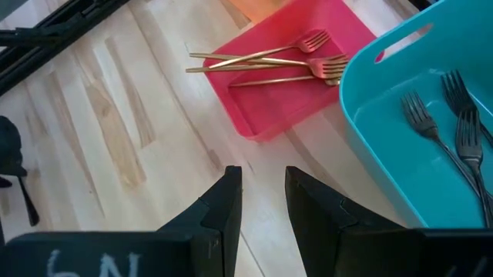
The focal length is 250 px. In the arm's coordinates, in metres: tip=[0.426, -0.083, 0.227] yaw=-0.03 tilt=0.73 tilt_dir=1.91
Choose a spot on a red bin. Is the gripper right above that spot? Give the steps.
Red bin: at (292, 85)
Where the gripper would land: (306, 203)
Offset right in the picture ≈ -0.008 m
Offset up in the picture ≈ 0.162 m
Picture right, in the arm's axes = (cos(yaw), sin(yaw)) = (cos(-0.03), sin(-0.03)) = (1.000, -0.030)
Picture up, in the arm's axes = (-sin(yaw), cos(yaw)) = (0.030, 1.000)
Move = offset right × picture right + offset up × picture up = -0.008 × (1.000, -0.030) + 0.162 × (0.030, 1.000) = (-0.003, 0.162) m
Goal = tip + move = (0.426, -0.083) + (-0.003, 0.162) = (0.423, 0.079) m
Length of the move = √((-0.003)² + 0.162²) = 0.162 m
Lined up (within 0.02 m)? 0.162 ≥ 0.02, so no
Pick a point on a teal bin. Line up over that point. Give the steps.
Teal bin: at (402, 148)
Where the gripper would land: (306, 203)
Offset right in the picture ≈ 0.116 m
Offset up in the picture ≈ 0.064 m
Picture right, in the arm's axes = (cos(yaw), sin(yaw)) = (cos(-0.03), sin(-0.03)) = (1.000, -0.030)
Picture up, in the arm's axes = (-sin(yaw), cos(yaw)) = (0.030, 1.000)
Move = offset right × picture right + offset up × picture up = 0.116 × (1.000, -0.030) + 0.064 × (0.030, 1.000) = (0.118, 0.061) m
Goal = tip + move = (0.426, -0.083) + (0.118, 0.061) = (0.544, -0.022) m
Length of the move = √(0.118² + 0.061²) = 0.133 m
Lined up before the move (within 0.02 m)? 0.133 ≥ 0.02, so no
